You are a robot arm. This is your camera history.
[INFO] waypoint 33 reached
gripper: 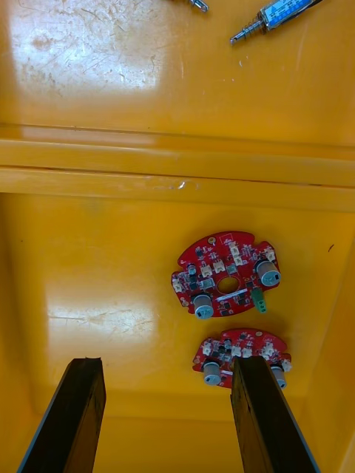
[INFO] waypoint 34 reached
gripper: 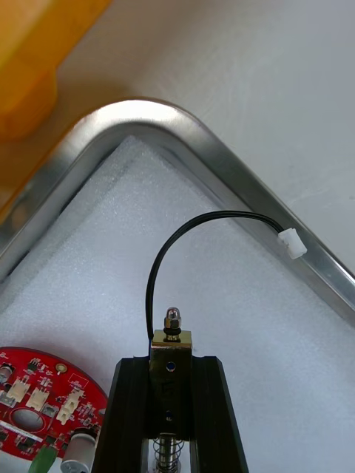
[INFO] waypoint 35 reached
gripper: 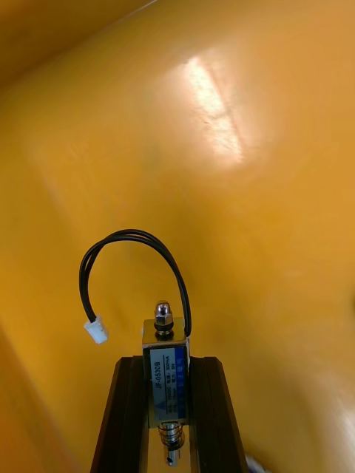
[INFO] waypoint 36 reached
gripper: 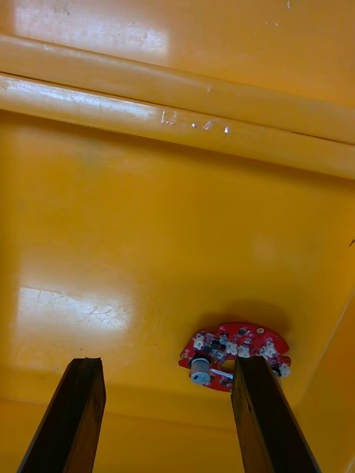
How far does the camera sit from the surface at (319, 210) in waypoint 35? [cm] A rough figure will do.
12
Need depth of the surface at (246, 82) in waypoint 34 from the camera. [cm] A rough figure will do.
14
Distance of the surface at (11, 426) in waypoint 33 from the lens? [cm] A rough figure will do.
29
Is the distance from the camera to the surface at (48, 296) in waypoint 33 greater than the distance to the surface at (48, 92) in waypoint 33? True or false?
True
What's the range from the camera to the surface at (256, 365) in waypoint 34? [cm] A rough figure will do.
17
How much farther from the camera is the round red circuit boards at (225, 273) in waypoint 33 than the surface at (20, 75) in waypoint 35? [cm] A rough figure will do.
13
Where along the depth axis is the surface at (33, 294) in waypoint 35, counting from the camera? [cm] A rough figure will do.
13
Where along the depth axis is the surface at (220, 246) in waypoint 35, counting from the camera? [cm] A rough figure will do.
12
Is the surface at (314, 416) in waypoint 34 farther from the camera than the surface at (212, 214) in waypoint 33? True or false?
False
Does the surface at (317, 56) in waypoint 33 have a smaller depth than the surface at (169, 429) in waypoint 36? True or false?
True
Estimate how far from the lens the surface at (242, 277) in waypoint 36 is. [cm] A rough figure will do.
23
